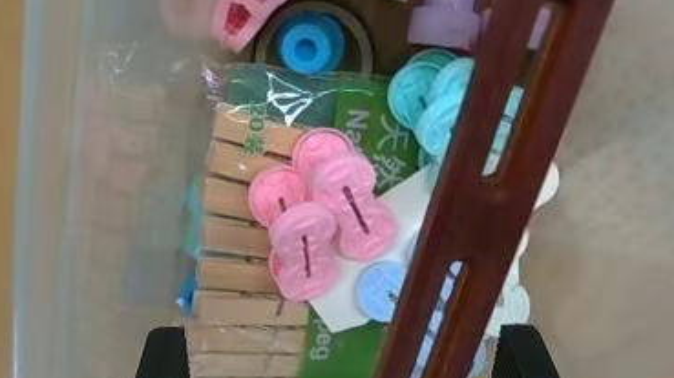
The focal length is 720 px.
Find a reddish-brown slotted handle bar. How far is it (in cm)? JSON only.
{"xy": [499, 181], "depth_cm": 13.6}
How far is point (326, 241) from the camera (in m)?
0.268
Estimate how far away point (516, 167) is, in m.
0.133
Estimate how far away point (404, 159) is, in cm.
28.3
